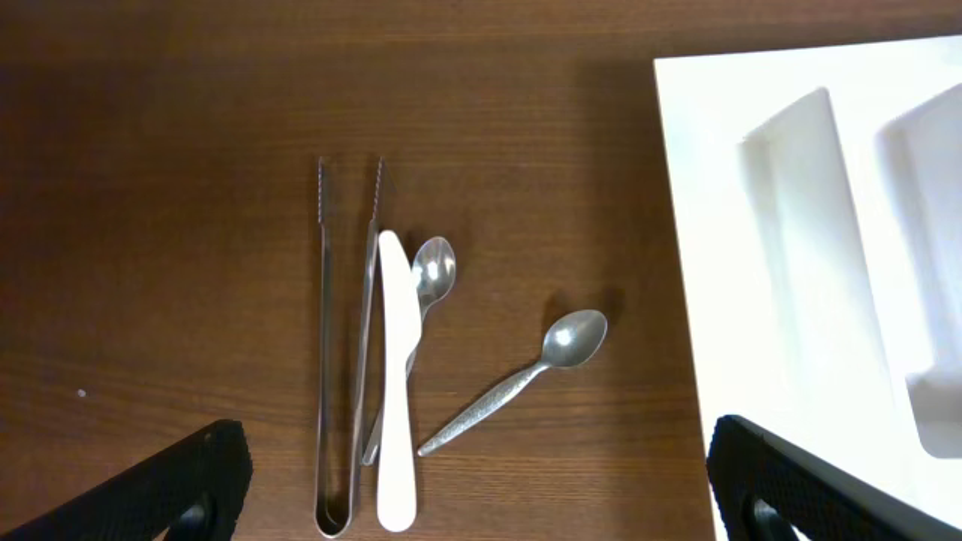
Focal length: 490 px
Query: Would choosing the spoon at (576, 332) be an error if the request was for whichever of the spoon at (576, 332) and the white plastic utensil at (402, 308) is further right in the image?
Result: No.
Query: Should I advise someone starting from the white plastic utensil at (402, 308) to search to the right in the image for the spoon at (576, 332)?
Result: Yes.
